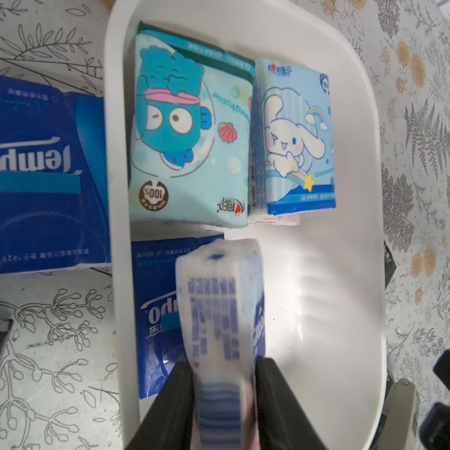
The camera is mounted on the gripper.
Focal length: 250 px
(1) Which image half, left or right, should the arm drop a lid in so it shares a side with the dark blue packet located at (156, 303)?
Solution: left
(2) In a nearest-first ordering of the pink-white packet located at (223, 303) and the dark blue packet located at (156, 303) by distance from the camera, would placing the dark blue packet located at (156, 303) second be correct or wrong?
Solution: correct
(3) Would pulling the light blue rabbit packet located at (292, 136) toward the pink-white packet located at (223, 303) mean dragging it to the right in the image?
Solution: no
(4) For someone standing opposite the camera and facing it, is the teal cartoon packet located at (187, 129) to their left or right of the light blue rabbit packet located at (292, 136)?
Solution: right
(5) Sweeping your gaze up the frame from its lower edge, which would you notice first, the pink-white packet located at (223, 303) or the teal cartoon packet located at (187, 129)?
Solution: the pink-white packet
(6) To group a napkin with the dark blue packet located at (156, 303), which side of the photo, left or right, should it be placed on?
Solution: left
